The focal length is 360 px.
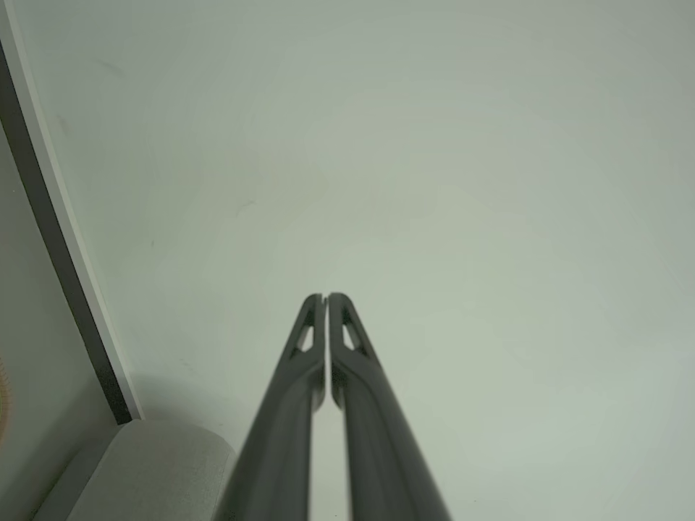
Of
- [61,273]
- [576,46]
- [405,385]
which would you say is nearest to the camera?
[576,46]

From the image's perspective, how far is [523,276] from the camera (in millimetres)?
681

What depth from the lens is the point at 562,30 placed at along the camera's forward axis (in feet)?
1.66

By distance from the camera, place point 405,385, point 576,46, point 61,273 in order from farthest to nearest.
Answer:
point 405,385 > point 61,273 > point 576,46

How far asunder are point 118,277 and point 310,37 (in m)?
0.53

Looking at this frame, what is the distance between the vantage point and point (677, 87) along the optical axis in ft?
1.79

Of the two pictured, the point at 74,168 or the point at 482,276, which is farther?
the point at 482,276

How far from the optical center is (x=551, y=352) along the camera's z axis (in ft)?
2.51

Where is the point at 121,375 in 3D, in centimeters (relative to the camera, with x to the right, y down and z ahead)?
(-50.0, 25.7, 72.8)

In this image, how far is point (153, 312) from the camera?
671 millimetres

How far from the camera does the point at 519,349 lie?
759mm

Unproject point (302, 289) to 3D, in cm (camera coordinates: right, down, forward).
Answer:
(-8.6, 5.6, 66.4)

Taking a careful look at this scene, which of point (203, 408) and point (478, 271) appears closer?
point (478, 271)

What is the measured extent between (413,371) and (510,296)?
253 mm

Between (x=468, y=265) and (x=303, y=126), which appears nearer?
(x=303, y=126)

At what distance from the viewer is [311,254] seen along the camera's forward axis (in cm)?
63.6

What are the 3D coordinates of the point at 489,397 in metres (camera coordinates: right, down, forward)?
(0.326, 0.315, 0.819)

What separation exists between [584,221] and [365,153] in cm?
40.0

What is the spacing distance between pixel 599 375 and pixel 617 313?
16.7cm

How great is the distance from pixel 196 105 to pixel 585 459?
121.0 centimetres

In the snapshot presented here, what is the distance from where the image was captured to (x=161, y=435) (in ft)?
2.09

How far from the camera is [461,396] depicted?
2.669ft

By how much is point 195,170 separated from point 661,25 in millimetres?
705
